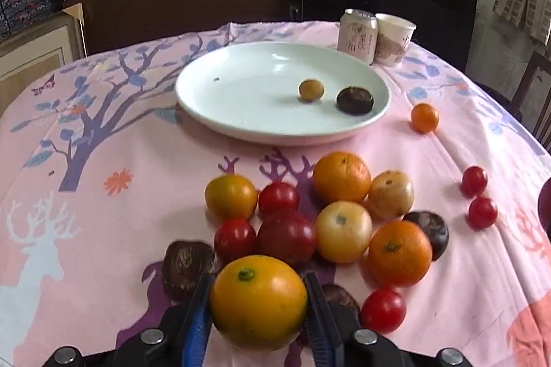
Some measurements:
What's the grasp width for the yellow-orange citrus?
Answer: 1.4 inches
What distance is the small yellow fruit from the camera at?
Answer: 12.9 inches
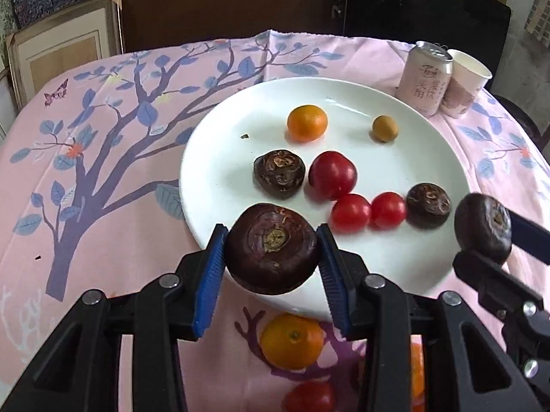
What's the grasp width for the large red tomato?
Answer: 1.5 inches
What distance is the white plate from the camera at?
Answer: 9.1 inches
